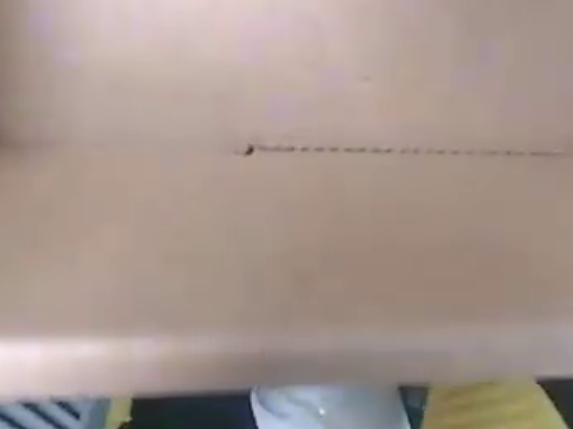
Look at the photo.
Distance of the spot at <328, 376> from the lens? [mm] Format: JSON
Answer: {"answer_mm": 65}
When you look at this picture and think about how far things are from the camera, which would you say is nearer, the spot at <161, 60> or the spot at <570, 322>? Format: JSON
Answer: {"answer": "spot at <570, 322>"}
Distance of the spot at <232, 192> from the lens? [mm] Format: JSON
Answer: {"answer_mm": 96}
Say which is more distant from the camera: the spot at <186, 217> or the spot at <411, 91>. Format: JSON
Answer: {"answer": "spot at <411, 91>"}
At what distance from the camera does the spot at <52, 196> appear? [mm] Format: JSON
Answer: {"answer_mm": 88}
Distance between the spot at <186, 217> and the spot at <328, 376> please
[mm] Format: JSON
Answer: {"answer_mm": 29}
